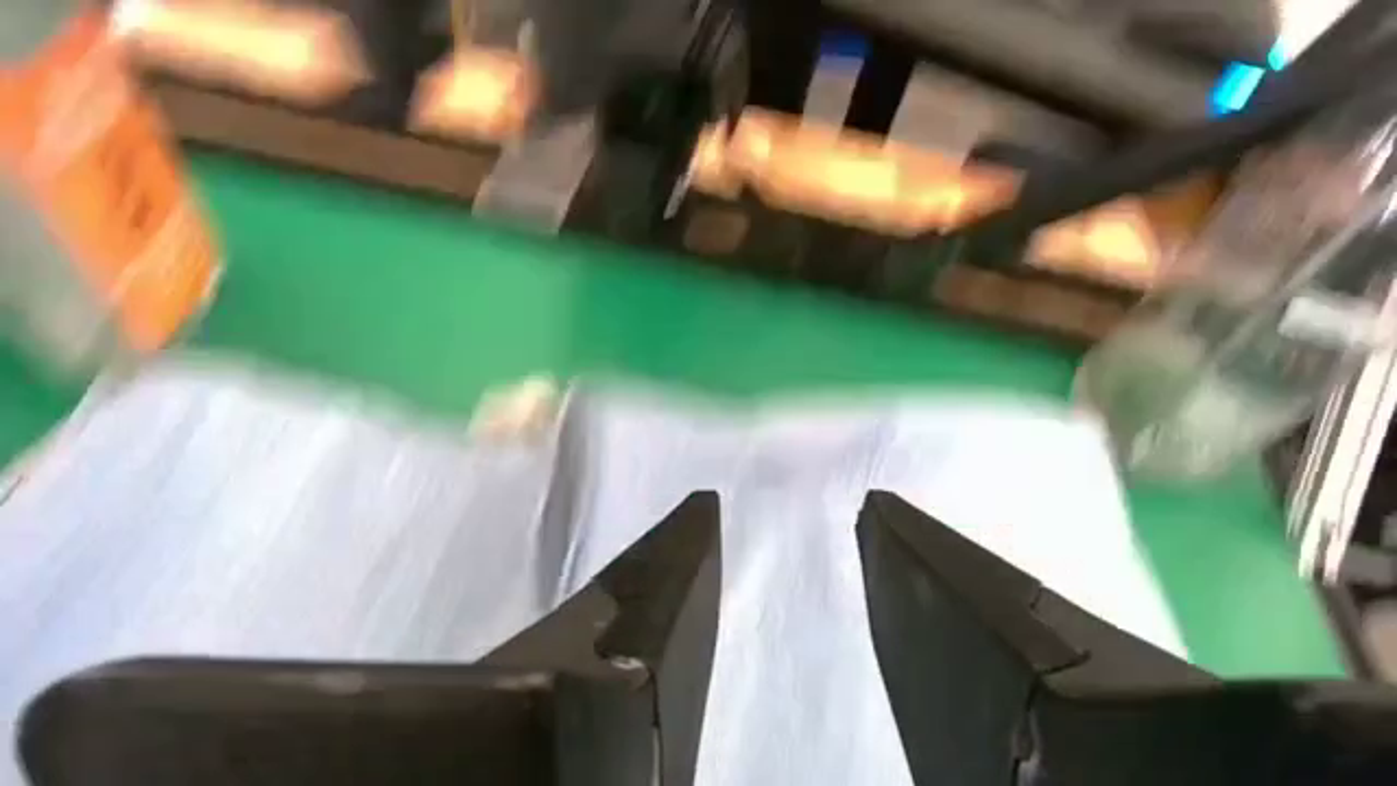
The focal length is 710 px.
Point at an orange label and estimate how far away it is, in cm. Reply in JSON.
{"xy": [84, 149], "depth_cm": 25.5}
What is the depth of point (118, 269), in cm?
28.3
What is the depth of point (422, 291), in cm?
34.8
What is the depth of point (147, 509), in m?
0.234
